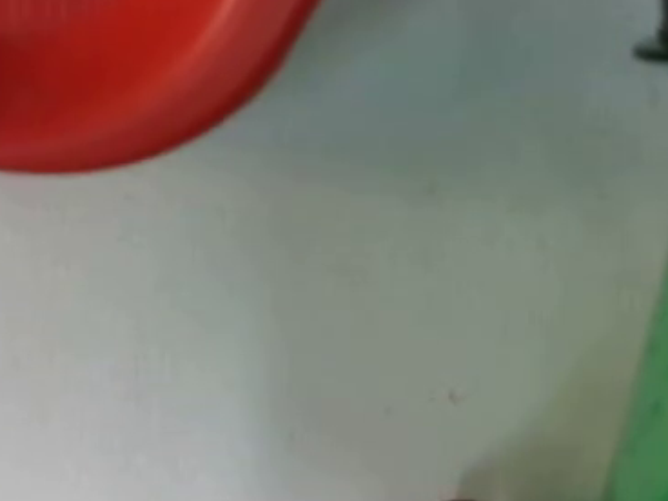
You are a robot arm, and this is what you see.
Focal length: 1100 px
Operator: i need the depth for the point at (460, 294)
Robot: about 11.6 cm
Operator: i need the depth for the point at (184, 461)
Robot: about 12.3 cm
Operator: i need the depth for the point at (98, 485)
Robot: about 12.4 cm
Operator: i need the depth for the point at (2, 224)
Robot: about 11.7 cm
